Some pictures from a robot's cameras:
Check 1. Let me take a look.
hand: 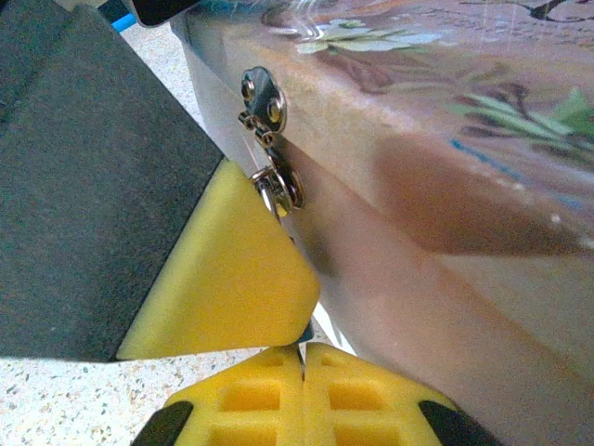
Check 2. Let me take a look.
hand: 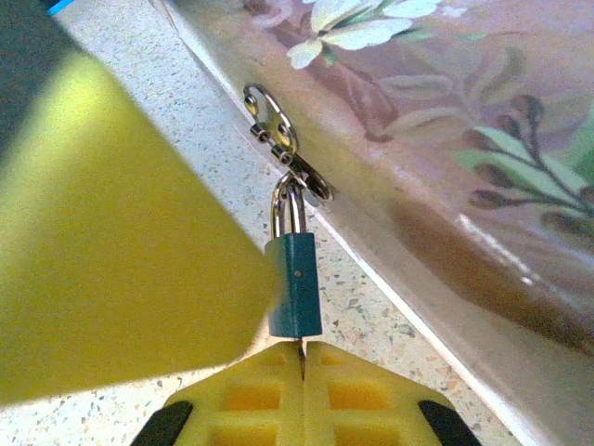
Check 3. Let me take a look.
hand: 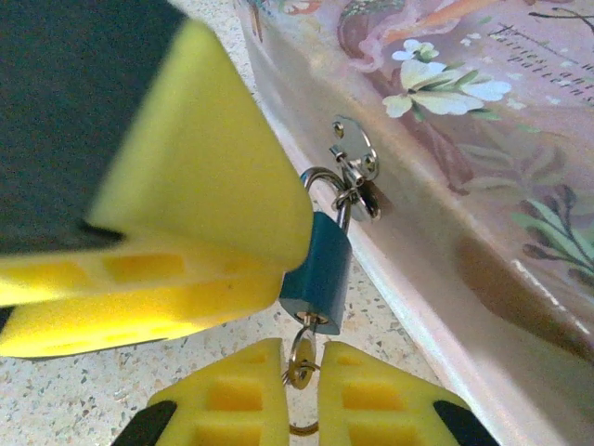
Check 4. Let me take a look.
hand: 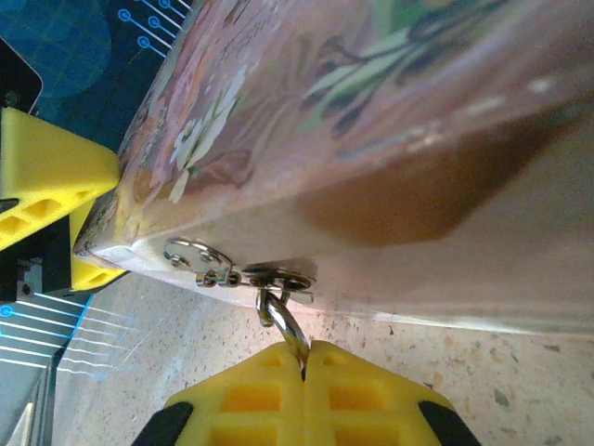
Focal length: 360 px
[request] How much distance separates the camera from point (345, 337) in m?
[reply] 0.137 meters
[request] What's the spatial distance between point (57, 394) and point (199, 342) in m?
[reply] 0.366 meters
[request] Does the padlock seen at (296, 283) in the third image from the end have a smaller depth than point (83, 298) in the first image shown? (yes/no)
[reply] no
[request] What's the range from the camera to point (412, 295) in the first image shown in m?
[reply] 0.065 meters
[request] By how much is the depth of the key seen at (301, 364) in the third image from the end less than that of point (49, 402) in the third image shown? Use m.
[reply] 0.068 meters
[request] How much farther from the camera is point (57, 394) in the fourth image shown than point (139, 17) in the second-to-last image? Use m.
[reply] 0.410 meters
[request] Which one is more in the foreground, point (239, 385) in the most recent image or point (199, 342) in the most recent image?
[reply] point (239, 385) in the most recent image
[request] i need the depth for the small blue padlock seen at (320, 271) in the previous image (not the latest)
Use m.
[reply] 0.087 meters
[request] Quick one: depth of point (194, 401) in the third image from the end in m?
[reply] 0.064 meters
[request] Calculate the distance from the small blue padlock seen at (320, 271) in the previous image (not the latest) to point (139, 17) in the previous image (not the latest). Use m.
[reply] 0.061 meters
